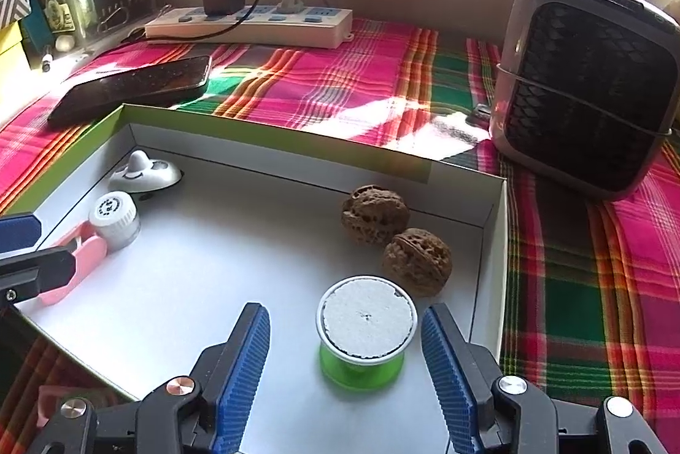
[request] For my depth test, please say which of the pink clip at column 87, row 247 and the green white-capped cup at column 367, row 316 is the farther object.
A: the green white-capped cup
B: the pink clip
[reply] B: the pink clip
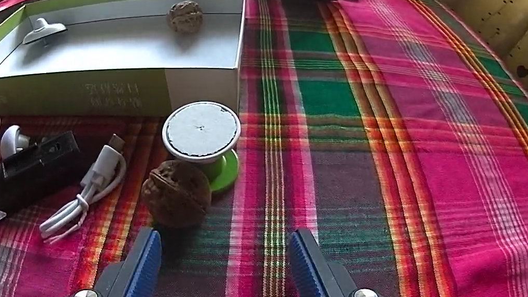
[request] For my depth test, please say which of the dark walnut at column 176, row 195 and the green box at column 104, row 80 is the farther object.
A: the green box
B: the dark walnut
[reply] A: the green box
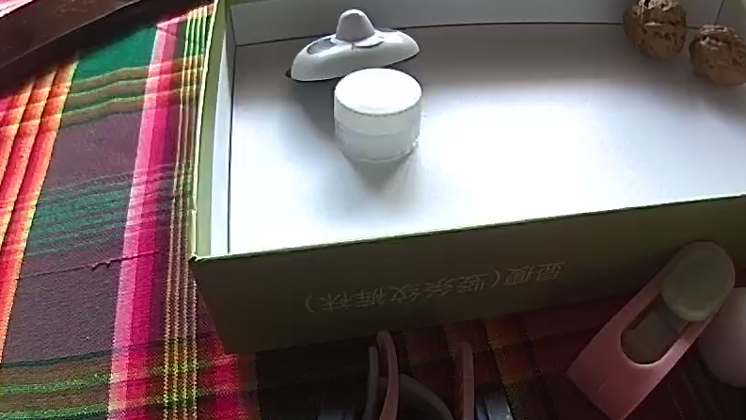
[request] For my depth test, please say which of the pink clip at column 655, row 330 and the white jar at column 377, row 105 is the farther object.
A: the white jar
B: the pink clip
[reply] A: the white jar
